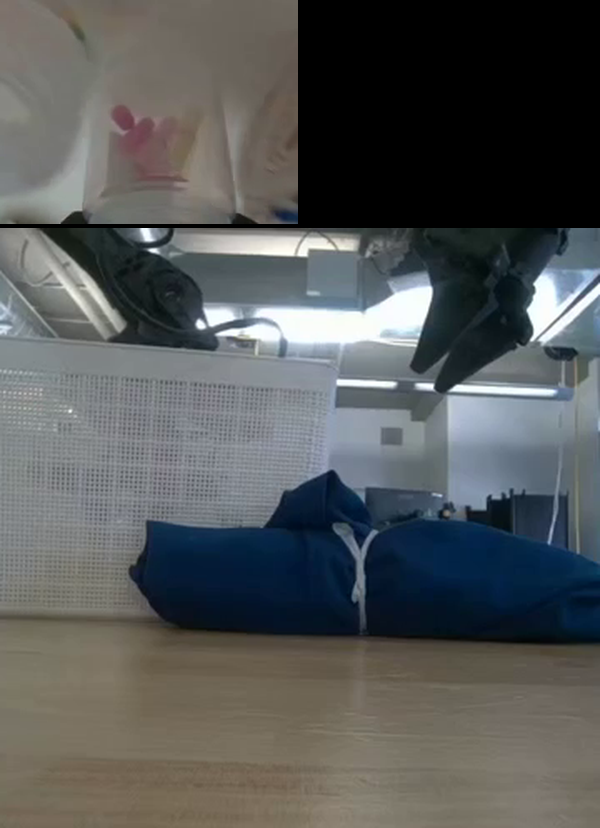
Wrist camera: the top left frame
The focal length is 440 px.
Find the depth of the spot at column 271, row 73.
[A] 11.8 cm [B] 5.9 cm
A

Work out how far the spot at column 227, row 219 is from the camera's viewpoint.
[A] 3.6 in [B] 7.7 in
A

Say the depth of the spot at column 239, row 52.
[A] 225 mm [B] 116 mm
B

